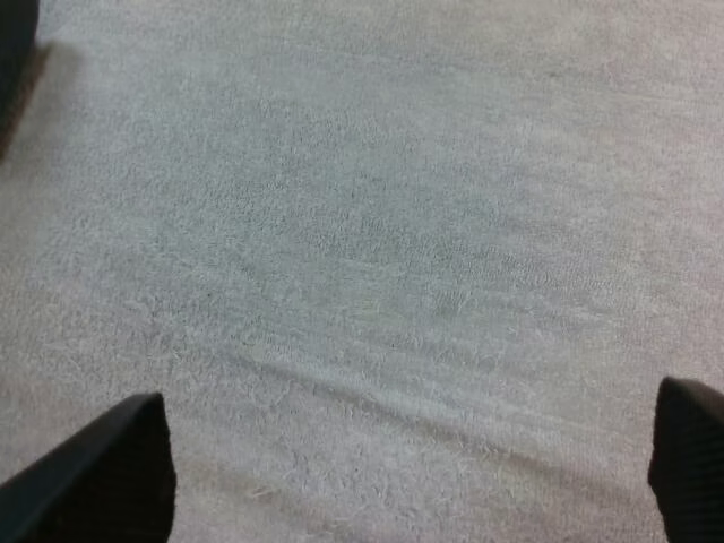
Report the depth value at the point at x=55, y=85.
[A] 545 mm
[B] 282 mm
A
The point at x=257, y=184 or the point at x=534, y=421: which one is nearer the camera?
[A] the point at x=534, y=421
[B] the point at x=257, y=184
A
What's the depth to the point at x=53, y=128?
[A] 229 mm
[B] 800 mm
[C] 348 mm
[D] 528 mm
D
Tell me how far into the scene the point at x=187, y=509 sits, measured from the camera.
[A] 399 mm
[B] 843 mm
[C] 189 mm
A
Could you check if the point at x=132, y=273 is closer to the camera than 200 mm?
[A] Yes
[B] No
B
